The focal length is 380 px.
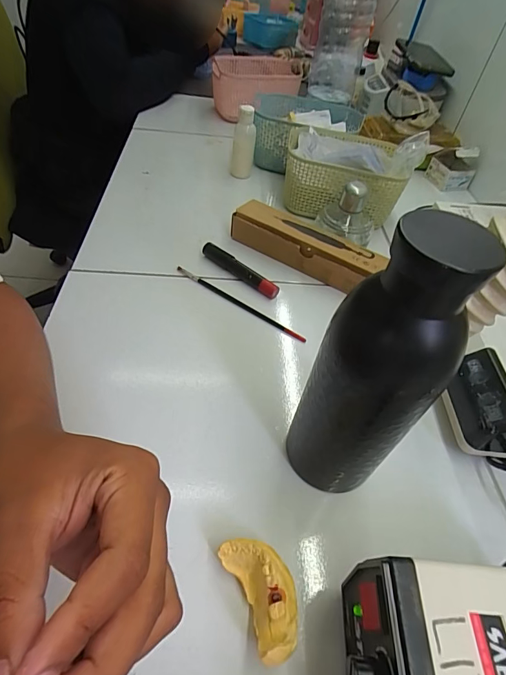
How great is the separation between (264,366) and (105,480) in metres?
0.22

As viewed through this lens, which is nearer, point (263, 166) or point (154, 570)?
point (154, 570)

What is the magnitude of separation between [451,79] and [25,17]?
0.91m

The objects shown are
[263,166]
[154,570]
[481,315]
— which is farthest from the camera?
[263,166]

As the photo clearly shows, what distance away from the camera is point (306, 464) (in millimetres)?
284

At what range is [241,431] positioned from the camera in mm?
326

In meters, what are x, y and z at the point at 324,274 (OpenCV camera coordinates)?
(0.084, -0.074, 0.447)

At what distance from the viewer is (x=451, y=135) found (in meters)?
0.67

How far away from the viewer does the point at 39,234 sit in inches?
39.11

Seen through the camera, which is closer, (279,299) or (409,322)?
(409,322)

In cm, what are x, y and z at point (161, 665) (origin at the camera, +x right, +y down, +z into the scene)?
(-5.3, 19.0, 22.1)

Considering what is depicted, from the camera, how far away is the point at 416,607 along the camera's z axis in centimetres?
17.8

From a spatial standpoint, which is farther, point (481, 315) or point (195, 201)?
point (195, 201)

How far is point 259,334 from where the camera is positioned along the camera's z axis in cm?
39.8

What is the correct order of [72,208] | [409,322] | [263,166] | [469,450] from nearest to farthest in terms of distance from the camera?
[409,322] < [469,450] < [263,166] < [72,208]

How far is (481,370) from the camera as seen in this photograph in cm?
31.4

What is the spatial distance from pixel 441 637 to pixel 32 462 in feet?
0.66

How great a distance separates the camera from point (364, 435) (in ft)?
0.76

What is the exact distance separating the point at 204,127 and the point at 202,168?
17.2 centimetres

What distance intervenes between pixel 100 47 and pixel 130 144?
8.40 inches

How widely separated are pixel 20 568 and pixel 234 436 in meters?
0.20

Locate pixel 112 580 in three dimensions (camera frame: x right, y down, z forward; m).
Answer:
(-0.049, 0.085, 0.134)

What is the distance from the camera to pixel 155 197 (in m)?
0.71
